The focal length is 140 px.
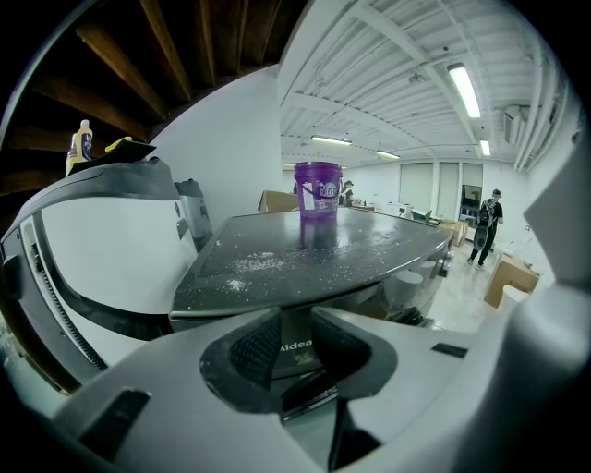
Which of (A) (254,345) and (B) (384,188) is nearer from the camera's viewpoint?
(A) (254,345)

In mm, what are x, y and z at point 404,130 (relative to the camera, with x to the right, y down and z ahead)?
(2750, -2716, 2423)

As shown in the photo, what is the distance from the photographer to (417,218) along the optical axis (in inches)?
148.96

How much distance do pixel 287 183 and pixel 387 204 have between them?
3.955 metres

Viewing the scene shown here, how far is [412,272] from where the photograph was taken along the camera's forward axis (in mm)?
163

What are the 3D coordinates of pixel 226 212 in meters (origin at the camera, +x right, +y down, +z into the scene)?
(-0.695, -0.273, 1.332)

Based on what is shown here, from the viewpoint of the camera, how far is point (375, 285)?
13.5cm

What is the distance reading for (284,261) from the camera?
186mm

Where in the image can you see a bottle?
[81, 143]

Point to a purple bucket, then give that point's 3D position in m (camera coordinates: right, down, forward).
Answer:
(319, 189), at (0.079, -0.156, 0.427)

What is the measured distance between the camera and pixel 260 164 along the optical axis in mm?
1377

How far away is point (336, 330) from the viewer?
0.078m

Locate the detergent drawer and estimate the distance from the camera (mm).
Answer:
[292,350], 123 mm

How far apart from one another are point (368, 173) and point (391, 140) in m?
2.064

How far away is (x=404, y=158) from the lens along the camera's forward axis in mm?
4064

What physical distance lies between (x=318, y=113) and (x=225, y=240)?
3.315 m

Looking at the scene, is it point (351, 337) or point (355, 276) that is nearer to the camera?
point (351, 337)

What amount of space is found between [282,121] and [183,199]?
3084 mm

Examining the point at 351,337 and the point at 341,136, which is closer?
the point at 351,337

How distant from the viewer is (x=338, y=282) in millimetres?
137
